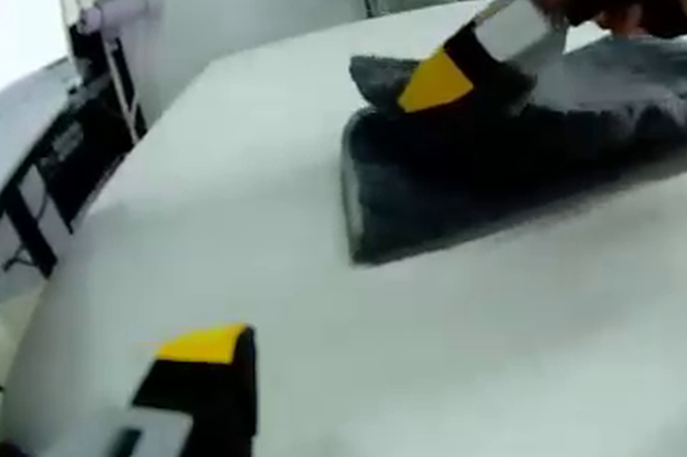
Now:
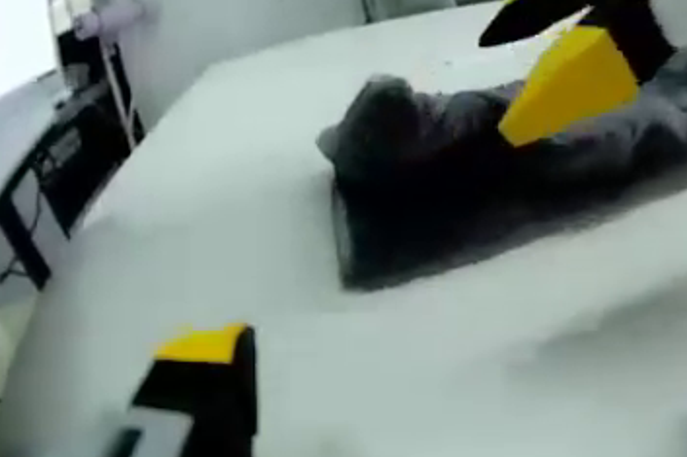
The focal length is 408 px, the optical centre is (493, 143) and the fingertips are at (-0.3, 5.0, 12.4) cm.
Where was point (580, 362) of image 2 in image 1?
[580, 351]
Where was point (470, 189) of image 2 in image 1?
[474, 169]
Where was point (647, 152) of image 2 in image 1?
[644, 136]
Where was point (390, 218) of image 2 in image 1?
[399, 193]
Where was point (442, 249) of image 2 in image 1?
[447, 230]
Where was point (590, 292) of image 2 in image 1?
[591, 278]
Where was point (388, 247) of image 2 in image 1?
[397, 221]
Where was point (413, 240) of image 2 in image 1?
[420, 216]
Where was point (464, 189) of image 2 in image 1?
[468, 169]
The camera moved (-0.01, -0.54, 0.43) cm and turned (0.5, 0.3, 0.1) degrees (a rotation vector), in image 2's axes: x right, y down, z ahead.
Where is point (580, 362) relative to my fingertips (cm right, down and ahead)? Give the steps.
In image 1: (580, 351)
Lens distortion: too large to triangulate
Estimated depth ≈ 14.8 cm
Right of the camera ≈ 3.6 cm
Down from the camera ≈ 9.1 cm
From the fingertips = (right, down, depth) - fingertips = (3.6, 9.1, 14.8) - (-0.3, 5.0, 12.4) = (3.9, 4.1, 2.4) cm
Is that point where the fingertips would close? no
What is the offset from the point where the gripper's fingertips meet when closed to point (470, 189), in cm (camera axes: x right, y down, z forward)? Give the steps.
In image 1: (474, 169)
Lens distortion: too large to triangulate
Estimated depth ≈ 21.8 cm
Right of the camera = (x - centre x) · depth / focal length = (470 - 493) · 21.8 / 408 = -1.2 cm
Down from the camera = (y - centre y) · depth / focal length = (189 - 143) · 21.8 / 408 = 2.5 cm
From the fingertips = (right, down, depth) - fingertips = (-1.2, 2.5, 21.8) - (-0.3, 5.0, 12.4) = (-0.9, -2.5, 9.4) cm
Is that point where the fingertips would close? no
